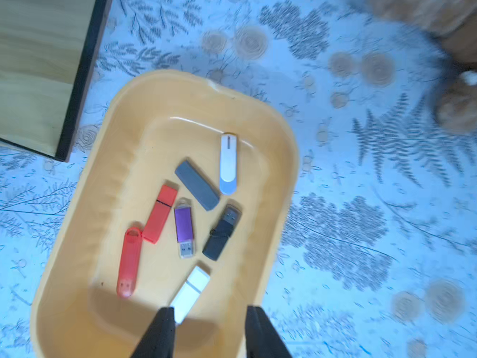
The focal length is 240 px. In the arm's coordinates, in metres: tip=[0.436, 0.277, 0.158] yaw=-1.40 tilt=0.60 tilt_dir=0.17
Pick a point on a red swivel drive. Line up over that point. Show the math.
Red swivel drive: pixel (128, 268)
Where the gripper would land: (210, 257)
Gap right in the picture: about -0.081 m
Gap up in the picture: about -0.010 m
Picture right, in the arm's axes = (cos(yaw), sin(yaw)) = (cos(-1.40), sin(-1.40)) = (0.170, -0.985)
Picture up, in the arm's axes = (-sin(yaw), cos(yaw)) = (0.985, 0.170)
Move = gap right * picture right + gap up * picture up = -0.081 * (0.170, -0.985) + (-0.010) * (0.985, 0.170) = (-0.024, 0.078) m
Goal = tip + move = (0.436, 0.277) + (-0.024, 0.078) = (0.412, 0.355) m
Length of the move = sqrt((-0.024)^2 + 0.078^2) = 0.082 m
Lined up already (within 0.02 m)? 0.082 >= 0.02, so no
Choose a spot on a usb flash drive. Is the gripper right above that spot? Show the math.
Usb flash drive: pixel (183, 208)
Where the gripper would land: (210, 257)
Gap right in the picture: about -0.028 m
Gap up in the picture: about 0.046 m
Picture right, in the arm's axes = (cos(yaw), sin(yaw)) = (cos(-1.40), sin(-1.40)) = (0.170, -0.985)
Picture up, in the arm's axes = (-sin(yaw), cos(yaw)) = (0.985, 0.170)
Move = gap right * picture right + gap up * picture up = -0.028 * (0.170, -0.985) + 0.046 * (0.985, 0.170) = (0.041, 0.035) m
Goal = tip + move = (0.436, 0.277) + (0.041, 0.035) = (0.477, 0.312) m
Length of the move = sqrt(0.041^2 + 0.035^2) = 0.054 m
Lined up (within 0.02 m)? 0.054 >= 0.02, so no
